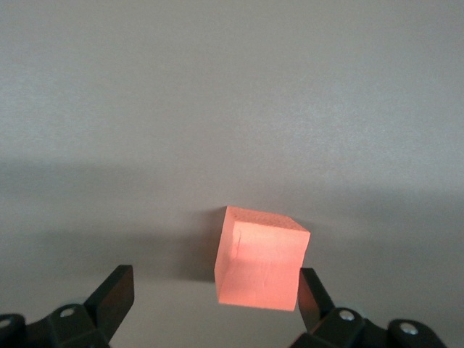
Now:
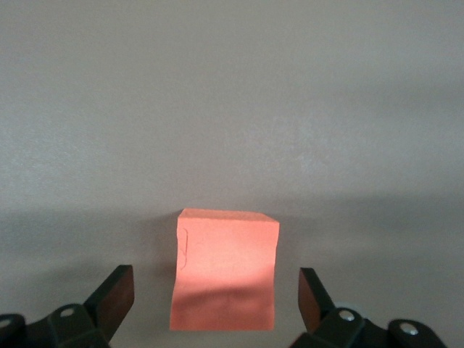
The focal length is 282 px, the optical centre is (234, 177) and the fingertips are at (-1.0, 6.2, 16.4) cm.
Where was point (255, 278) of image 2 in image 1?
[286, 273]
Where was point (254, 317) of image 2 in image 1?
[282, 301]
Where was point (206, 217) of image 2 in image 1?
[255, 222]
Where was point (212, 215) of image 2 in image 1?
[254, 217]
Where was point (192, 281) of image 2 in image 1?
[240, 270]
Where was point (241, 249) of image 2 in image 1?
[279, 249]
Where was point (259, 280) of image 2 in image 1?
[289, 275]
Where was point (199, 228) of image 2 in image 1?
[250, 230]
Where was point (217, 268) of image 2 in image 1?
[259, 262]
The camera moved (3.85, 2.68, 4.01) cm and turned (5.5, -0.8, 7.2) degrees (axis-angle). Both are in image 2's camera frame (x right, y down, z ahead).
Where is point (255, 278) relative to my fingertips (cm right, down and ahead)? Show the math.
Match in image 1: (286, 273)
Lens distortion: small
Corrected for the turn = (286, 273) rotated by (-5.5, 0.8, -7.2) degrees = (306, 297)
Parallax in x = 306 - 255 = 51 px
Pixels from centre = 306 - 234 = 72 px
Depth = (focal length * move right - pixels from centre * move ahead) / parallax = (282 * 3.85 - 72 * 4.01) / 51 = (1085.7 - 288.72) / 51 = 796.98 / 51 = 15.6 cm
Right of the camera = (x - centre x) * depth / focal length = (255 - 234) * 15.6 / 282 = 1.2 cm
Down from the camera = (y - centre y) * depth / focal length = (278 - 177) * 15.6 / 282 = 5.6 cm
Offset = (right, down, depth) - fingertips = (1.2, 5.6, 15.6) - (-1.0, 6.2, 16.4) = (2.2, -0.6, -0.8) cm
Between the fingers? maybe
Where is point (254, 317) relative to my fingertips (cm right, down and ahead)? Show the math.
Match in image 1: (282, 301)
Lens distortion: small
Corrected for the turn = (282, 301) rotated by (-5.5, 0.8, -7.2) degrees = (306, 327)
Parallax in x = 306 - 254 = 52 px
Pixels from centre = 306 - 234 = 72 px
Depth = (focal length * move right - pixels from centre * move ahead) / parallax = (282 * 3.85 - 72 * 4.01) / 52 = (1085.7 - 288.72) / 52 = 796.98 / 52 = 15.3 cm
Right of the camera = (x - centre x) * depth / focal length = (254 - 234) * 15.3 / 282 = 1.1 cm
Down from the camera = (y - centre y) * depth / focal length = (317 - 177) * 15.3 / 282 = 7.6 cm
Offset = (right, down, depth) - fingertips = (1.1, 7.6, 15.3) - (-1.0, 6.2, 16.4) = (2.1, 1.4, -1.1) cm
Between the fingers? maybe
